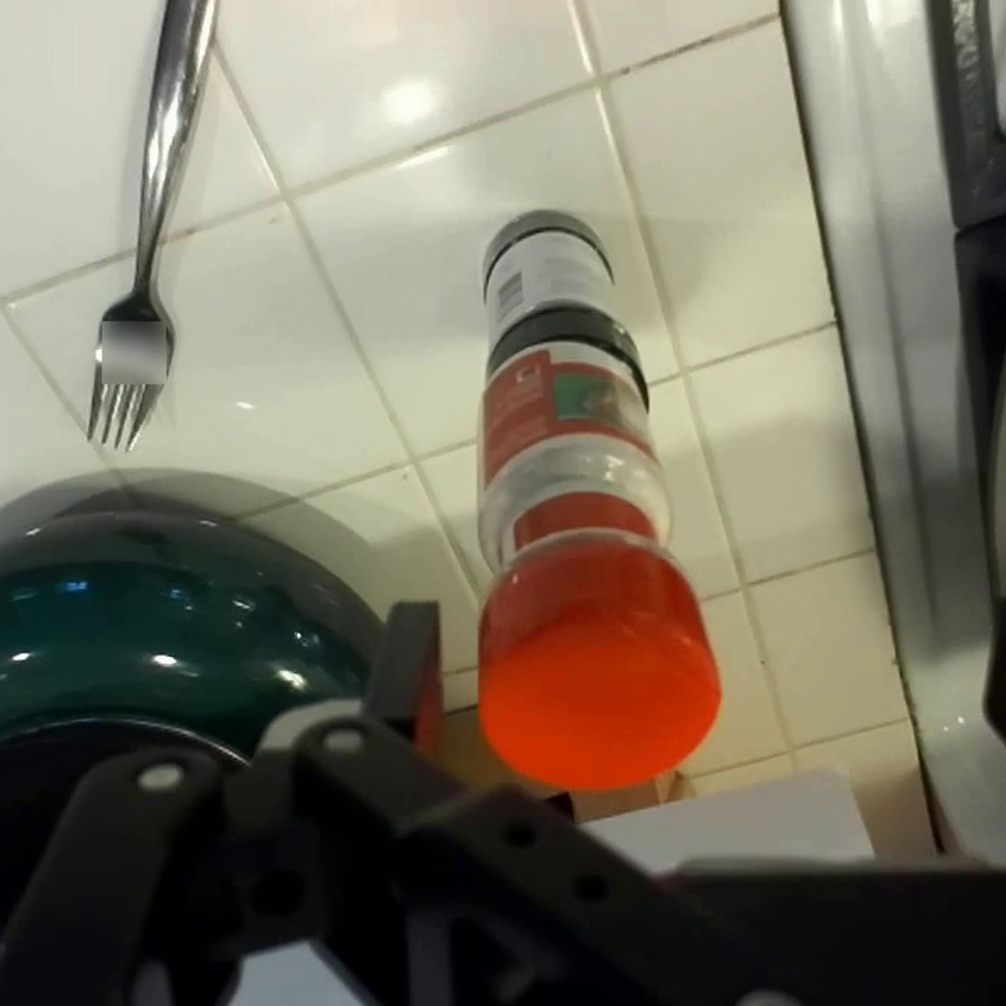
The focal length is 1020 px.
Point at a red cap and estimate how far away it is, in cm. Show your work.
Position in the image: (600, 682)
Edges: (599, 537), (599, 788)
Apparent size = 788 - 537 = 251 px
Actual size ~ 4.9 cm
Distance = focal length * actual size / apparent size = 1020 * 4.9 / 251 = 19.9 cm
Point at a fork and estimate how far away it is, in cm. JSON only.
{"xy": [134, 351], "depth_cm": 36.0}
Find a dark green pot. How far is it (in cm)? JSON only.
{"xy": [152, 619], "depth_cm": 35.7}
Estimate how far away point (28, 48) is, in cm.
31.4
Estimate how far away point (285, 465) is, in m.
0.40
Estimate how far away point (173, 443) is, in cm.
39.4
